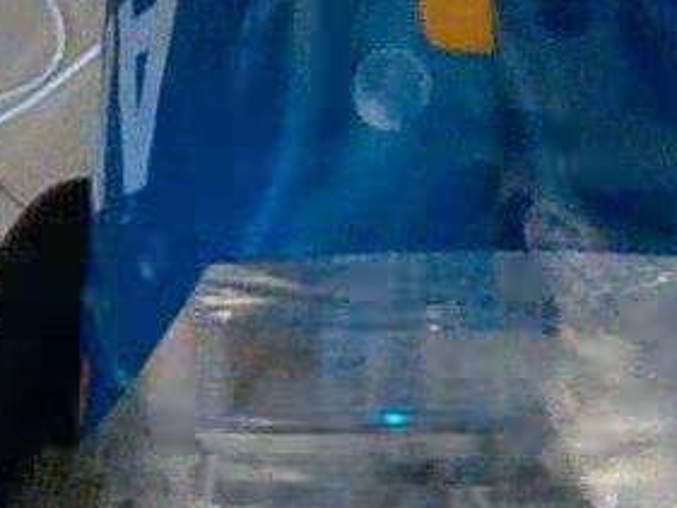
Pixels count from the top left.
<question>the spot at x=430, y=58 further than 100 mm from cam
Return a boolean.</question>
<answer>False</answer>
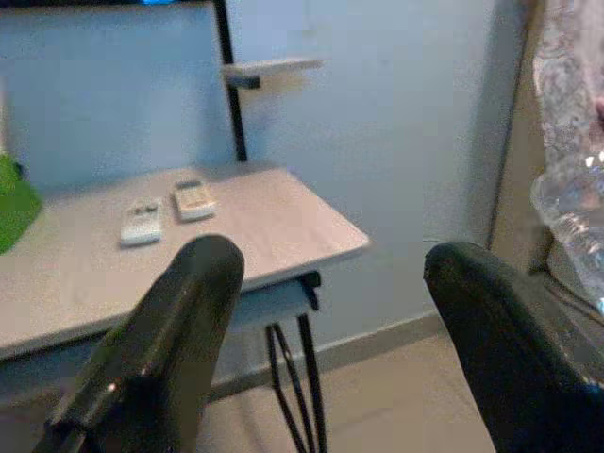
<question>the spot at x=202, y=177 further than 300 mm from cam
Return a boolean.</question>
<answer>True</answer>
